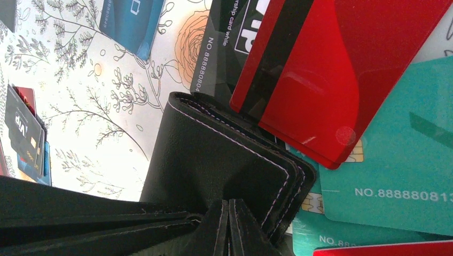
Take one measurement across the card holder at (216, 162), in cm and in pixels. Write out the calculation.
True span ~ 7.5 cm
Edges: (155, 142), (308, 191)
Span in the image = sqrt((308 - 155)**2 + (191 - 142)**2) = 161 px
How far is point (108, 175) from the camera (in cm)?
17.7
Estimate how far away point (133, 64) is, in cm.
14.5
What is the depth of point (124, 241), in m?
0.077
